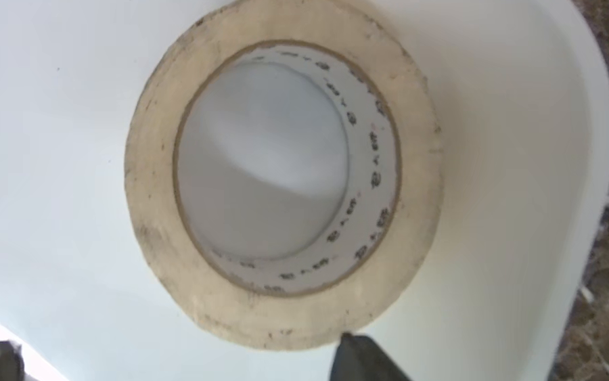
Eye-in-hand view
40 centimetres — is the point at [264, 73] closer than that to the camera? Yes.
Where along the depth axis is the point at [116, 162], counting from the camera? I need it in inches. 6.9 inches, roughly.
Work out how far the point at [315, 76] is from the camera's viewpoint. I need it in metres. Approximately 0.189 metres.
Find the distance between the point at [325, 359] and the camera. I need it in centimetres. 21.2 centimetres or so.
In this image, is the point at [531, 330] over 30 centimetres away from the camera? No.
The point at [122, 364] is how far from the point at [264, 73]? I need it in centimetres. Roughly 12.6 centimetres.
